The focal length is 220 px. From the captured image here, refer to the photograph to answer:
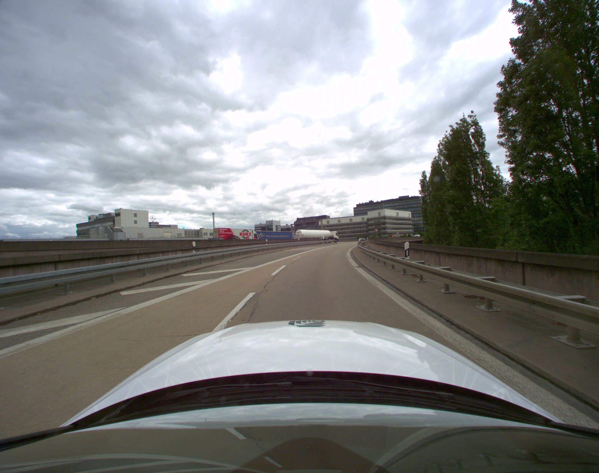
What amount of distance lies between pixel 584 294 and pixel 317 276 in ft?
21.2

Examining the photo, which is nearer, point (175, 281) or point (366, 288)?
point (366, 288)

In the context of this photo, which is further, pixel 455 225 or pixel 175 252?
pixel 455 225

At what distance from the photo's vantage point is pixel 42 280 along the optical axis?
512cm

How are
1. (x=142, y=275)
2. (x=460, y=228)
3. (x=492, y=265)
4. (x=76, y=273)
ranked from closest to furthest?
(x=492, y=265)
(x=76, y=273)
(x=142, y=275)
(x=460, y=228)

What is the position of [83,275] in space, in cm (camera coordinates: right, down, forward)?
(-587, 107, 598)

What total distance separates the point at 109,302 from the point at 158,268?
5806 millimetres

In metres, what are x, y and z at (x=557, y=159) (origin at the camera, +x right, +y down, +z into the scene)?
(11.02, -3.24, 9.71)

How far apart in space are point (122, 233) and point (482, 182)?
9127 cm

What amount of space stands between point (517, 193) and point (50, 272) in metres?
16.9

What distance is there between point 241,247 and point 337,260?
7.61 metres

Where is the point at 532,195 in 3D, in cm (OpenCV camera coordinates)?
(1067, -184, 1043)

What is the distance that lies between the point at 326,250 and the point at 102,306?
21349 millimetres

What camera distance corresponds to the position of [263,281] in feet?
25.5

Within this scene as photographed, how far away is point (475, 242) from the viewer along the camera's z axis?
20.6m

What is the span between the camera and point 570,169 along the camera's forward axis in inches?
356

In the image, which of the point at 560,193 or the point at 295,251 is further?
the point at 295,251

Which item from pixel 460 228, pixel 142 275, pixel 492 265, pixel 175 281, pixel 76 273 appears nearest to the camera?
pixel 492 265

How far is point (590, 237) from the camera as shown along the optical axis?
928 centimetres

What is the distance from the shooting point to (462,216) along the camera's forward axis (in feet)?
66.5

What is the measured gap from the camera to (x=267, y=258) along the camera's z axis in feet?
51.9

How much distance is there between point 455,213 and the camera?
2096cm

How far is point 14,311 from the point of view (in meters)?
4.47
